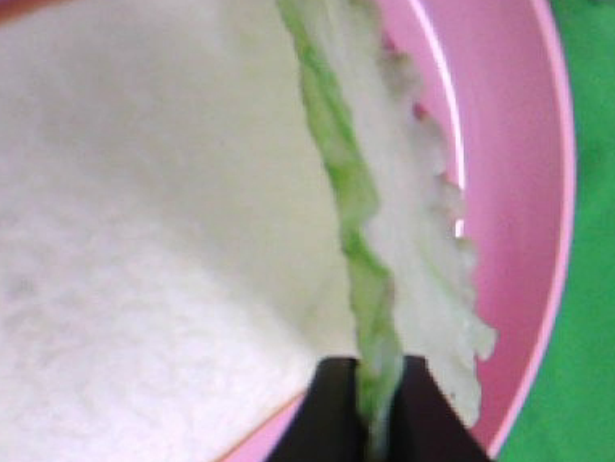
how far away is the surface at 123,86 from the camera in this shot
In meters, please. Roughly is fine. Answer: 0.14
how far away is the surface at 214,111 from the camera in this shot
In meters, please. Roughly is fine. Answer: 0.15
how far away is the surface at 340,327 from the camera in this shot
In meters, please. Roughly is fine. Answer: 0.18
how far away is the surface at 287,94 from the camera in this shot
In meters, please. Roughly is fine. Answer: 0.16
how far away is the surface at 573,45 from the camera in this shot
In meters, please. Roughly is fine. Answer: 0.22
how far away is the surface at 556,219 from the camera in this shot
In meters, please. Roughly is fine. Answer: 0.19
